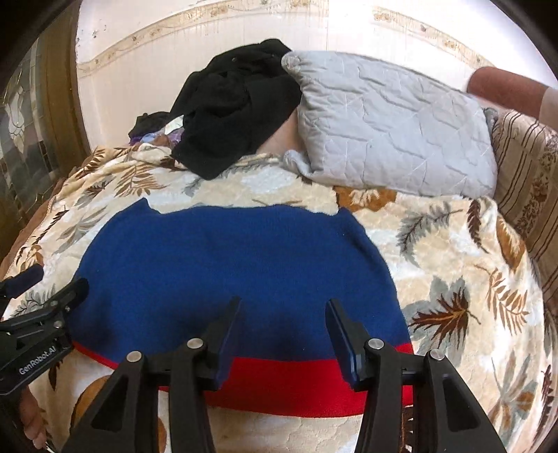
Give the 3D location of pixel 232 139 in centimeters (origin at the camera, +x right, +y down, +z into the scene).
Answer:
(-11.6, -24.2, 43.4)

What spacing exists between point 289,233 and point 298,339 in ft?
0.435

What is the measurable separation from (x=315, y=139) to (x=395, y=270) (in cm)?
26.1

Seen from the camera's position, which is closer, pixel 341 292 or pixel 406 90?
pixel 341 292

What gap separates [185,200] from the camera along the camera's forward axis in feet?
1.153

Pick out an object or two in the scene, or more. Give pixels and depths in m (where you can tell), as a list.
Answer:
- blue knitted garment (227, 261): 0.219 m
- grey quilted pillow (391, 129): 0.336 m
- red band (286, 387)
- leaf-patterned blanket (453, 261): 0.259 m
- striped cushion (523, 174)

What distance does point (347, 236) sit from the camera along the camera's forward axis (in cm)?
26.6

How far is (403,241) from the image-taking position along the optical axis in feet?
0.965

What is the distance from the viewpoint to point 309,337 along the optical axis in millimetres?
175

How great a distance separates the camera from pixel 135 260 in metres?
0.210

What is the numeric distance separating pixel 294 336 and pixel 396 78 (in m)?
0.547

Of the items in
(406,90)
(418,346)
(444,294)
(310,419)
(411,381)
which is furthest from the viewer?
(406,90)

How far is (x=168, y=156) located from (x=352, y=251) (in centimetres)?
45.3

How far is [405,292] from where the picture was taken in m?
0.231

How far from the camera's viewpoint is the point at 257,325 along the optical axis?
0.179 meters

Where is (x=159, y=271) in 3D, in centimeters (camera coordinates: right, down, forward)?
(-13.2, 2.8, 20.1)

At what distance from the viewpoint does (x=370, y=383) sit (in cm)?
6.4

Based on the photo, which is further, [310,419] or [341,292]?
[341,292]
